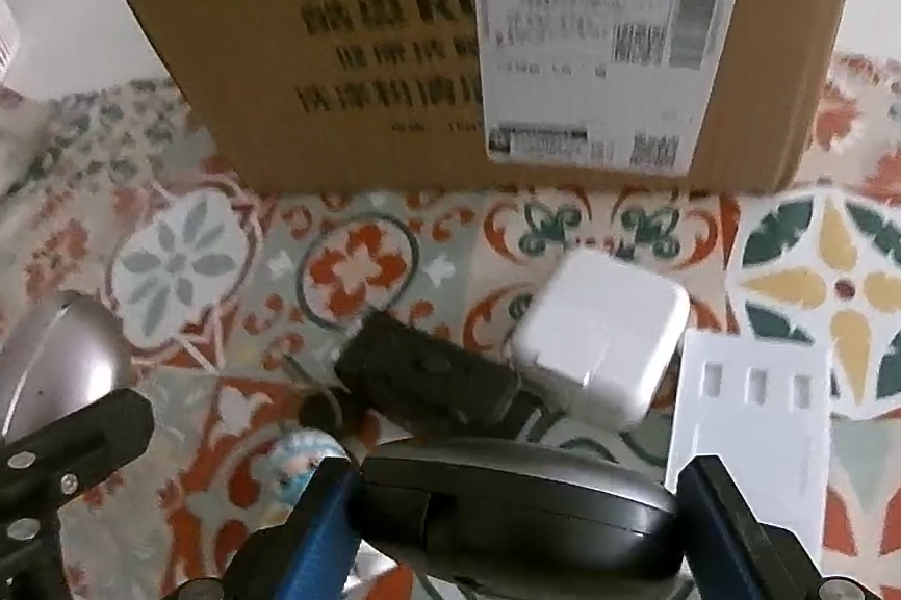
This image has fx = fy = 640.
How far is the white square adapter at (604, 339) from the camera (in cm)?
18.8
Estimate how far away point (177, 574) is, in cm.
19.1
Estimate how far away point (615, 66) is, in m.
0.19
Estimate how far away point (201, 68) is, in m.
0.20
